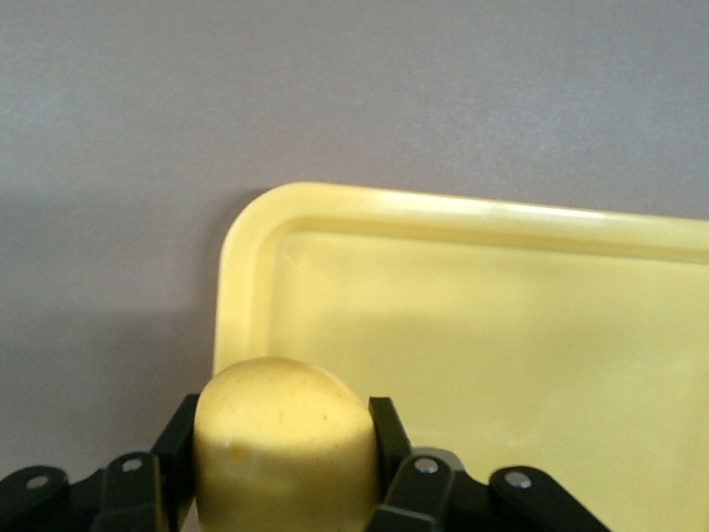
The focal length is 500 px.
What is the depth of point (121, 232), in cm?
22.7
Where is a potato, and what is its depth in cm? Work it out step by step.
Location: (285, 447)
Edges: (195, 456), (375, 456)
Size in the image = 375 - 195 = 180 px
Real size ≈ 4.6 cm
Depth = focal length · real size / size in the image = 500 · 4.6 / 180 = 12.8 cm
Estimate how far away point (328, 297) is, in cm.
23.8
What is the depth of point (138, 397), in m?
0.239
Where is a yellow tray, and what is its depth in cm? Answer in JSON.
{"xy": [548, 338], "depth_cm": 25.2}
